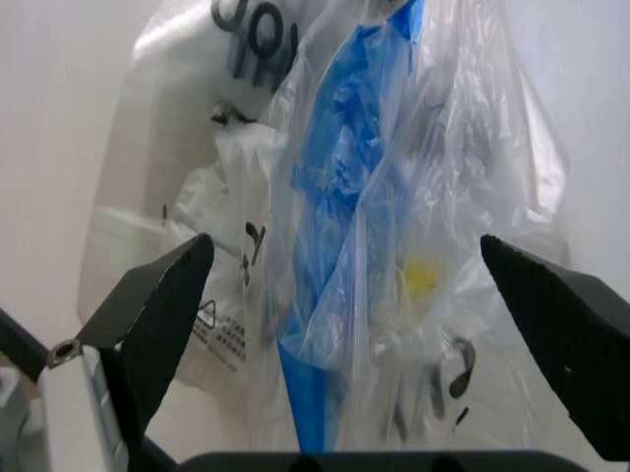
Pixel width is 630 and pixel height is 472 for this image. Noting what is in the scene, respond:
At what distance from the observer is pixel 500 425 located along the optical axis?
0.784 feet

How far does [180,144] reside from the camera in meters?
0.247

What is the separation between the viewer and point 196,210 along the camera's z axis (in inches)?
10.63

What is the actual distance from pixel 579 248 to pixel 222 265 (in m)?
0.292

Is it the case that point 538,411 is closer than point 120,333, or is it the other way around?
point 120,333

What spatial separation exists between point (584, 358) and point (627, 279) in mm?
238

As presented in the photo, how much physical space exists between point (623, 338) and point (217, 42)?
0.243 m

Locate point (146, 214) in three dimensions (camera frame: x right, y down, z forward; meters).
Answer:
(-0.136, -0.014, 0.260)

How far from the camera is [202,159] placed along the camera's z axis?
0.843 feet

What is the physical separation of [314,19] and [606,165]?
23.7cm

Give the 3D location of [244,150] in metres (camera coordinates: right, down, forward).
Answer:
(-0.044, -0.042, 0.205)

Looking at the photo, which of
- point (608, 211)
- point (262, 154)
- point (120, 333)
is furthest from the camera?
point (608, 211)

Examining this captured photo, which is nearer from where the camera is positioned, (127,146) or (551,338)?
(551,338)

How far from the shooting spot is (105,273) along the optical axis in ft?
0.874

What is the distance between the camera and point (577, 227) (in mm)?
247

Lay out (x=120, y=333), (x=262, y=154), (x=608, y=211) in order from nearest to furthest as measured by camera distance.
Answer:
(x=120, y=333), (x=262, y=154), (x=608, y=211)

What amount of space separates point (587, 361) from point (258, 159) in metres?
0.169

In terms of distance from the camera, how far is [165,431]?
1.332 feet

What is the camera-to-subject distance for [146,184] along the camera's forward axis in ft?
0.825

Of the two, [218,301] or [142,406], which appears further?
[218,301]

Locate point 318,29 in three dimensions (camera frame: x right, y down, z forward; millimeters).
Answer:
(5, -123, 250)

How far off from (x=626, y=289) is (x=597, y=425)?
0.783 feet

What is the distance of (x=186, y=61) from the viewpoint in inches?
8.96
